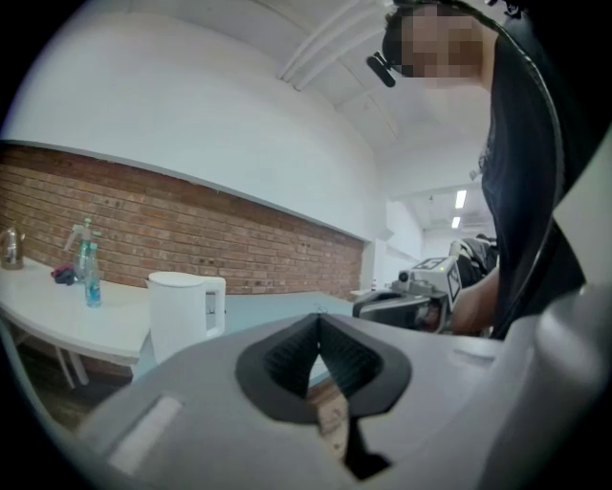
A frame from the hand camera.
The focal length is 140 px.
Estimate the real-world distance between the brick wall at (192, 224) and the surface at (290, 257). Answer: 76 cm
Say the depth of the brick wall at (192, 224). Answer: 74 cm
how much deeper in the frame is the surface at (427, 233) than the surface at (372, 242) Answer: 263 cm
